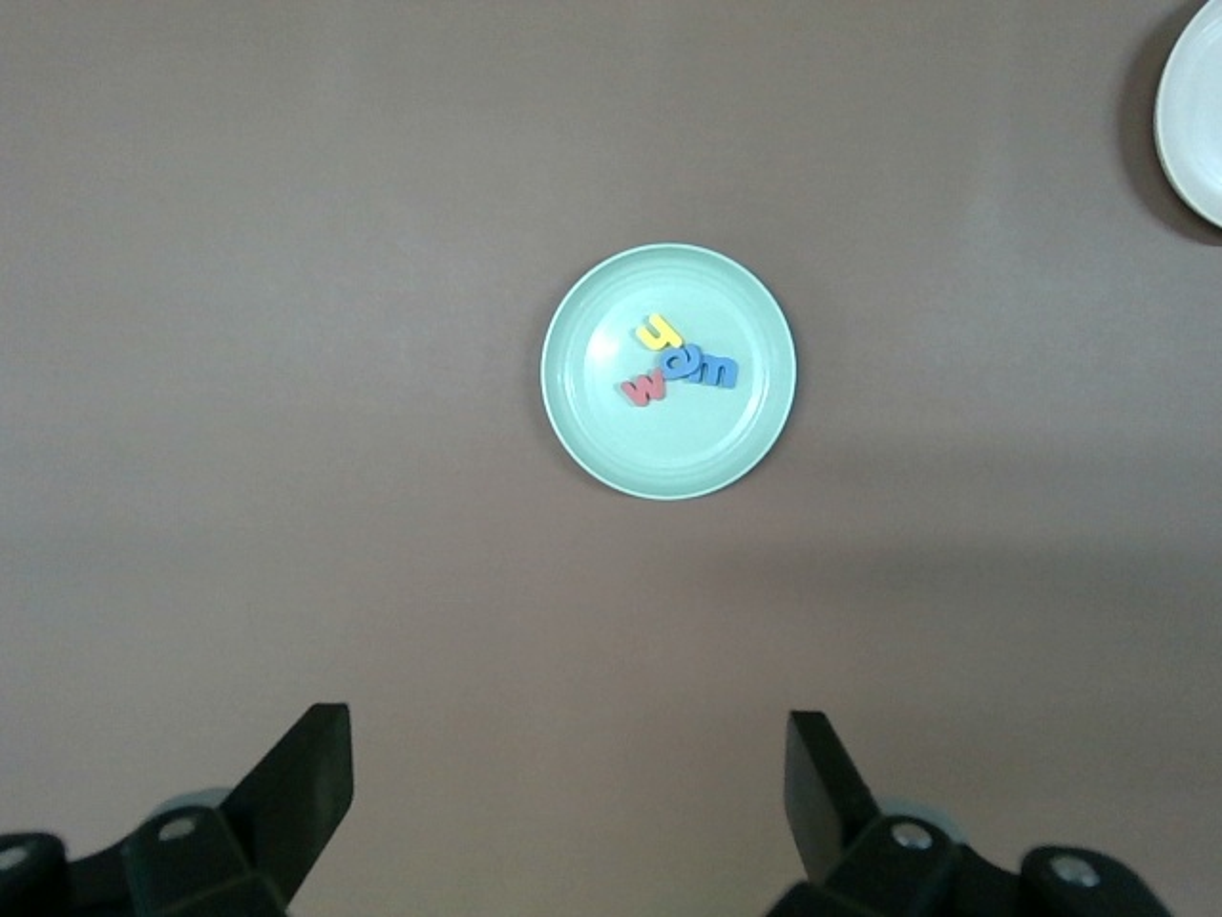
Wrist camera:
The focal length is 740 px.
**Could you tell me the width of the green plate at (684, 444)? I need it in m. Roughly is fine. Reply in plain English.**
The green plate at (684, 444) is approximately 0.20 m in width.

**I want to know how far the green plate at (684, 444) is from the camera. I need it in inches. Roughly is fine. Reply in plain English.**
Measured from the camera, the green plate at (684, 444) is 24 in away.

